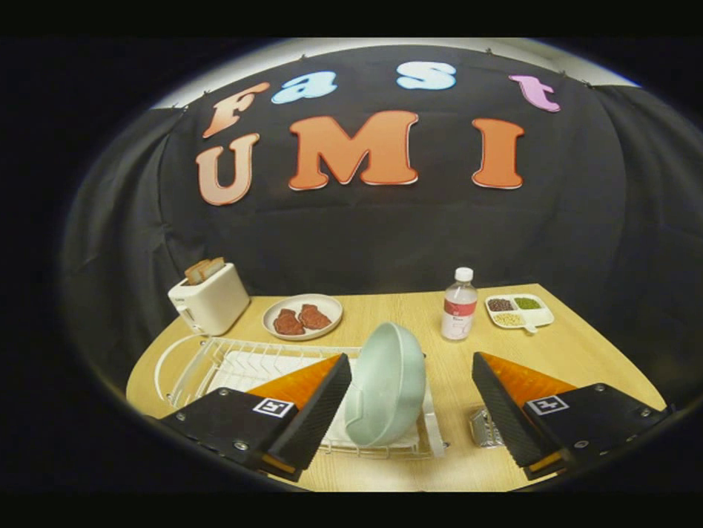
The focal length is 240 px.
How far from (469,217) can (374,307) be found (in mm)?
376

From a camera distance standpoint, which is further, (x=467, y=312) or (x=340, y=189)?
(x=340, y=189)

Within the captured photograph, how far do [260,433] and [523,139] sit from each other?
79.2 centimetres

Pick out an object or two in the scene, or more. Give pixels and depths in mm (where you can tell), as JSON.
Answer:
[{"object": "white divided tray", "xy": [521, 313], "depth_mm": 437}, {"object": "white toaster", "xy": [209, 300], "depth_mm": 496}, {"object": "light wooden table", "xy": [576, 353], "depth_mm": 283}, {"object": "clear plastic bottle", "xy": [459, 304]}, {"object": "white wire dish rack", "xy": [219, 358]}, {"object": "pale green plate", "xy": [387, 383]}]

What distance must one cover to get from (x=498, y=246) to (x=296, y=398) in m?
0.688

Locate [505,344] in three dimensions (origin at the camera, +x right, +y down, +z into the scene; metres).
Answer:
(0.291, 0.182, 0.377)

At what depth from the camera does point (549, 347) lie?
328mm

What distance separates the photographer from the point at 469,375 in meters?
0.331

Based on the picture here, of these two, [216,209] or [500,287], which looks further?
[216,209]

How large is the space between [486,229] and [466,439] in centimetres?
58.6

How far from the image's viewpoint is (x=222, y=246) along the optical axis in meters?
0.782

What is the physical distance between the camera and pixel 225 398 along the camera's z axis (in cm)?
7.6

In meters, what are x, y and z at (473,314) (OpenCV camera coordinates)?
(0.216, 0.104, 0.388)

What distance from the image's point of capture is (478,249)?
0.617 meters

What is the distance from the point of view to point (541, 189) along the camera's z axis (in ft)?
1.661

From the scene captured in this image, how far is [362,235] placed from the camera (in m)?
0.670

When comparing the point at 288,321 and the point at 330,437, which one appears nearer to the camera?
the point at 330,437

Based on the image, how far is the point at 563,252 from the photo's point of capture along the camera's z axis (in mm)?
548
